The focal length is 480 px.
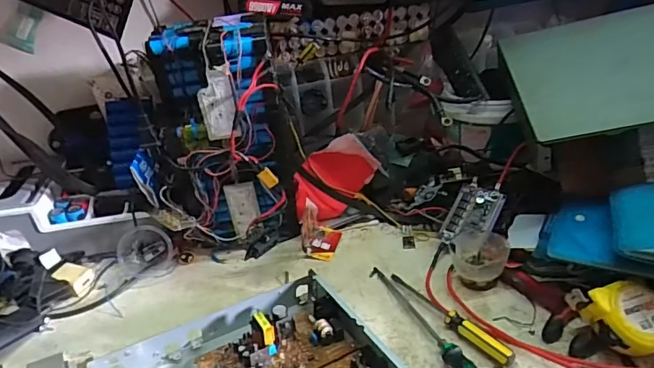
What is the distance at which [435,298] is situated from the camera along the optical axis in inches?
21.90

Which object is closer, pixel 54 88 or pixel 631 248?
pixel 631 248

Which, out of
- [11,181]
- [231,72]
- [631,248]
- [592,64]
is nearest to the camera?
[631,248]

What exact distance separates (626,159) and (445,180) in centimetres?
21.9

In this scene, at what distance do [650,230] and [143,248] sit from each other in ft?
2.00

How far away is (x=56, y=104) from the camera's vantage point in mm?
723

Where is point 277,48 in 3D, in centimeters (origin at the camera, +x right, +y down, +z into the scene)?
(-7.4, -20.2, 72.7)

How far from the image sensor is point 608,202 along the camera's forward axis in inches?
20.84

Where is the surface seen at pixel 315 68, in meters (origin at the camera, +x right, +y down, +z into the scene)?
(-0.017, -0.177, 0.742)

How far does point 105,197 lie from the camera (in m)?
0.70

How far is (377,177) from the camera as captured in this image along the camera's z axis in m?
0.73

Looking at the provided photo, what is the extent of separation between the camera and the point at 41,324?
0.58m

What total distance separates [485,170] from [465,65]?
6.18 inches

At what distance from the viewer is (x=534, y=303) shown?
52.9cm

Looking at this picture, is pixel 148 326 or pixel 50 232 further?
pixel 50 232

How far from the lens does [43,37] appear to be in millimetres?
712

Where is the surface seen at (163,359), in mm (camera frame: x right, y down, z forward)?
(-165, 177, 490)

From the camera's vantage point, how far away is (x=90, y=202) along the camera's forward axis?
2.271 feet

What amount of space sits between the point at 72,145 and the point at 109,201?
4.57 inches

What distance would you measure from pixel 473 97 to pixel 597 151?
0.17 metres

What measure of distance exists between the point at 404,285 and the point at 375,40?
375mm

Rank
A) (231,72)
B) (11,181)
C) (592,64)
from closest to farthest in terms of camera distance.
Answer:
(231,72) < (592,64) < (11,181)
